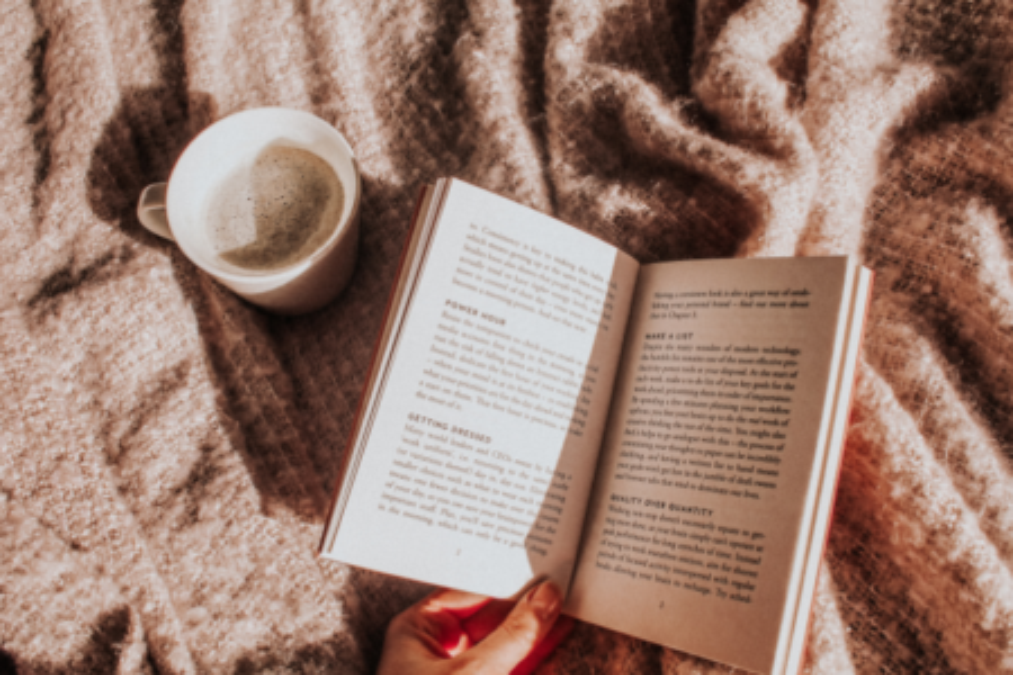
Looking at this photo, what's the depth of pixel (876, 320)?
A. 18.0cm
B. 86.5cm
C. 39.5cm
C
Say the depth of pixel (390, 482).
A. 17.5cm
B. 33.8cm
C. 65.3cm
D. 126.2cm
B
Check whether the distance from the camera to the book left page at pixel (489, 401) is below 85cm.
A. Yes
B. No
A
In this picture, how far from the camera is the white ceramic mug?
A. 38.0cm
B. 65.7cm
C. 22.0cm
D. 12.7cm
A
Less than 30cm between the lens and pixel (545, 385)?
A. Yes
B. No
B
